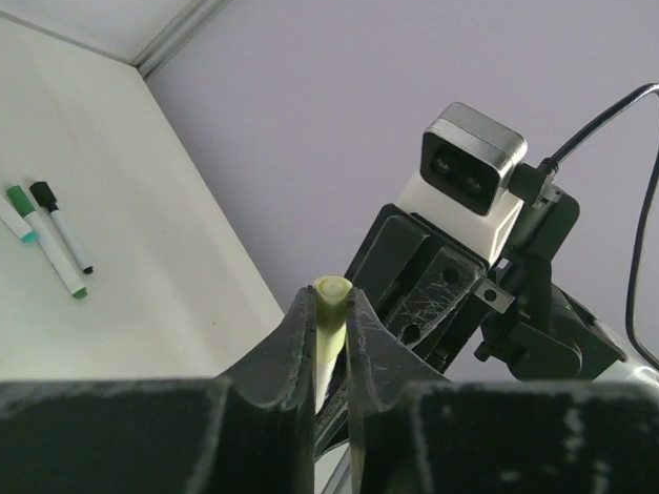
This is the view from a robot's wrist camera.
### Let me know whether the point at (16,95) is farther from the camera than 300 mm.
Yes.

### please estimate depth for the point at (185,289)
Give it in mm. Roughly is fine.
561 mm.

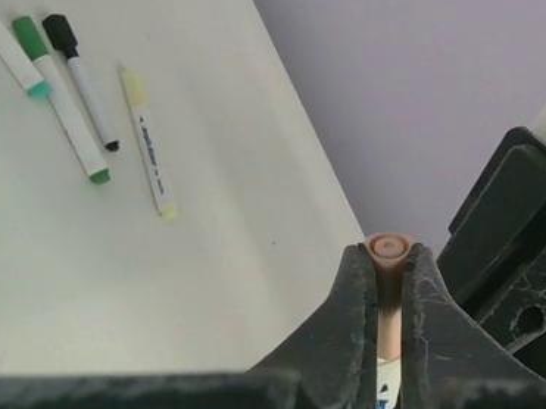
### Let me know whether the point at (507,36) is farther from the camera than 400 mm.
Yes.

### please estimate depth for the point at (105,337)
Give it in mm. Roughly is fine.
401 mm.

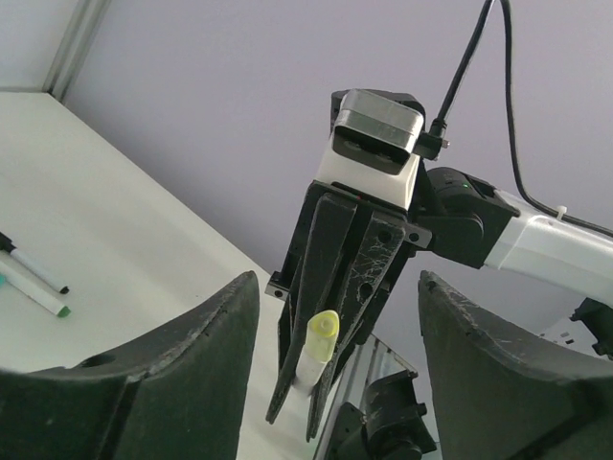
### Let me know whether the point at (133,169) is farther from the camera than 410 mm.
Yes.

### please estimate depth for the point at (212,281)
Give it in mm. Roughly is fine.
646 mm.

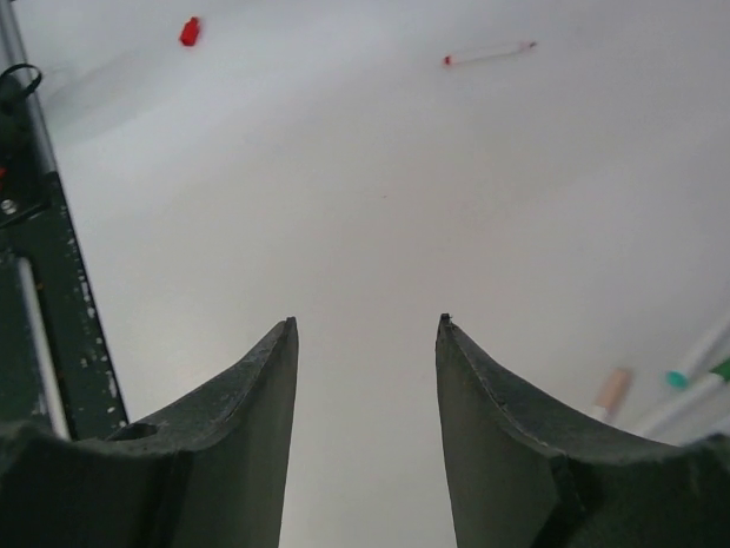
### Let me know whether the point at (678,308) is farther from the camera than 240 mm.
Yes.

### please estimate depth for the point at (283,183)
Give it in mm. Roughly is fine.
477 mm.

